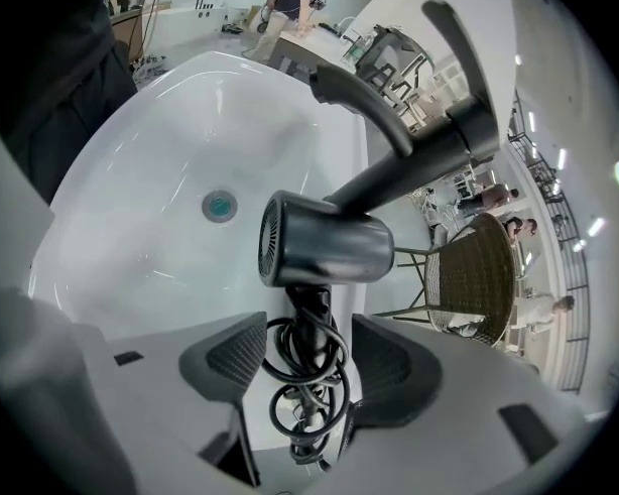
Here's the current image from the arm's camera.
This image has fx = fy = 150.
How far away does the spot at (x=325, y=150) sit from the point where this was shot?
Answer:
22.6 cm
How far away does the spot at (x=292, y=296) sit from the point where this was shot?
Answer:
11.7 cm
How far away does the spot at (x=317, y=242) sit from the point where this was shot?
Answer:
9.9 cm
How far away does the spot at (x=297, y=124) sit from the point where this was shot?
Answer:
22.2 cm
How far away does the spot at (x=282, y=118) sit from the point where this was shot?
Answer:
21.3 cm
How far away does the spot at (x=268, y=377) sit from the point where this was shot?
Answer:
12.4 cm
